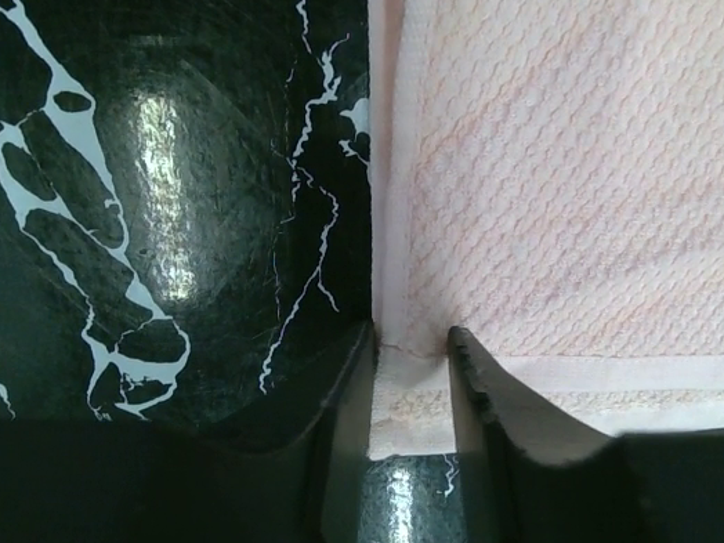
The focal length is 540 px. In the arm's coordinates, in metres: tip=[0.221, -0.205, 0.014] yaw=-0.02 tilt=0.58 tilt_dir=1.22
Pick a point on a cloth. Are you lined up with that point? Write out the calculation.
Cloth: pixel (614, 119)
Going straight down, the gripper lands at: (410, 342)
Gap right in the picture ≈ 0.053 m
Gap up in the picture ≈ 0.060 m
Picture right, in the arm's axes = (cos(yaw), sin(yaw)) = (cos(-0.02), sin(-0.02)) = (1.000, -0.020)
Picture up, in the arm's axes = (-sin(yaw), cos(yaw)) = (0.020, 1.000)
Move = gap right * picture right + gap up * picture up = 0.053 * (1.000, -0.020) + 0.060 * (0.020, 1.000) = (0.054, 0.059) m
Target = tip + move = (0.221, -0.205) + (0.054, 0.059) = (0.275, -0.146) m
Length of the move = sqrt(0.054^2 + 0.059^2) = 0.080 m
Lined up (within 0.02 m)? 0.080 >= 0.02, so no
